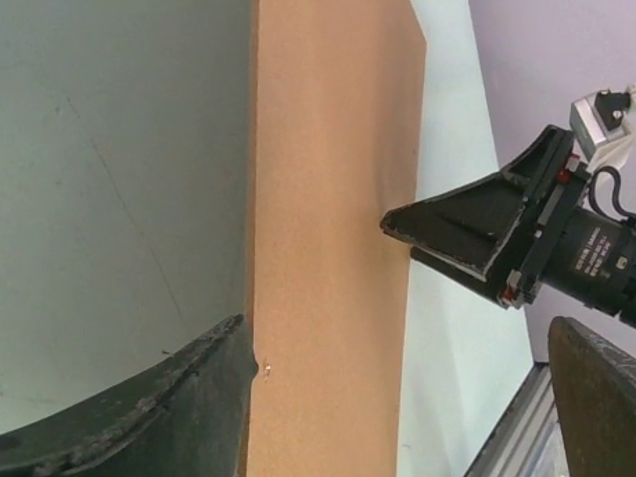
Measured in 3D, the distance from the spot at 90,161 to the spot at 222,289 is 86 millimetres.
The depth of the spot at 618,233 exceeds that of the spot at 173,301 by 48 millimetres.
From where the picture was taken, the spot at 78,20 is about 265 millimetres away.
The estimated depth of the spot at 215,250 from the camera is 309 millimetres.
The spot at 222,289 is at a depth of 310 millimetres.
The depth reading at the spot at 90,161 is 263 millimetres.
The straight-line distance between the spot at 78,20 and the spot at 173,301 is 124 millimetres.
